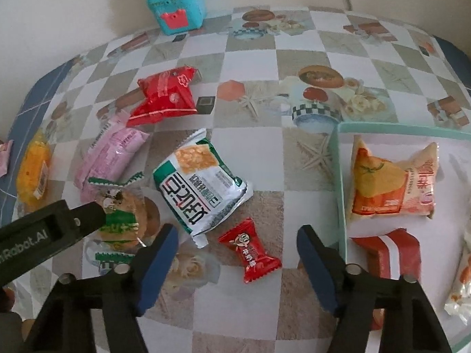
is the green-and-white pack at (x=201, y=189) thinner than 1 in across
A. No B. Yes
A.
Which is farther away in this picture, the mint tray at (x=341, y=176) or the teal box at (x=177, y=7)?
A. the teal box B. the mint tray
A.
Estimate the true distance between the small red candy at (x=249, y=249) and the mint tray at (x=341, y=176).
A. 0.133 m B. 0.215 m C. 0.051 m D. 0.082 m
D.
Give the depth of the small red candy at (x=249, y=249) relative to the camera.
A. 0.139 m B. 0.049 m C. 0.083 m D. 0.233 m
A.
